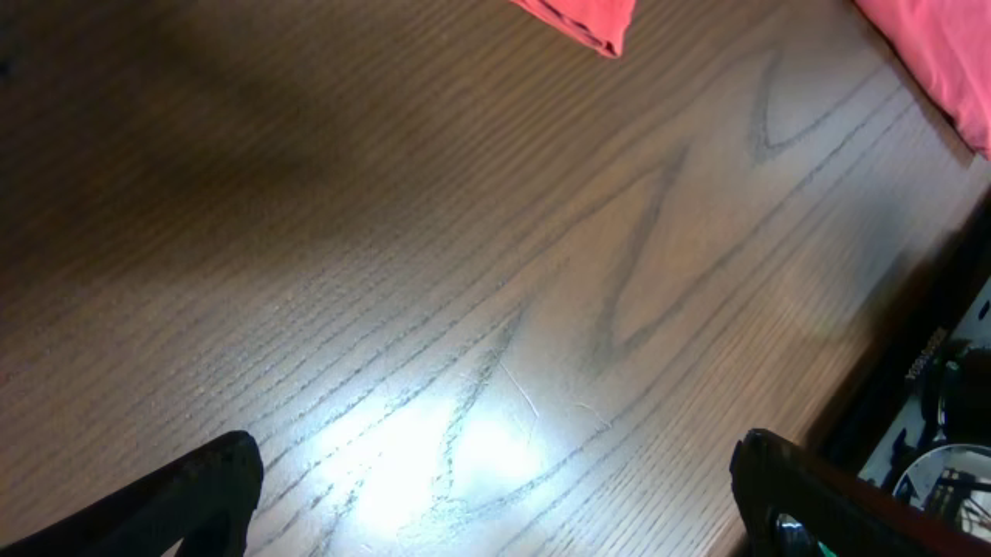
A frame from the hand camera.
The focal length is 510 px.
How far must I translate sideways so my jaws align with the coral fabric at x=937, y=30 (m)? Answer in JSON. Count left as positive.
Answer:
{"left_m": -0.266}
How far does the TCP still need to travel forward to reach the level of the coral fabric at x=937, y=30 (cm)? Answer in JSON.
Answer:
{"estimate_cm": 26.7}
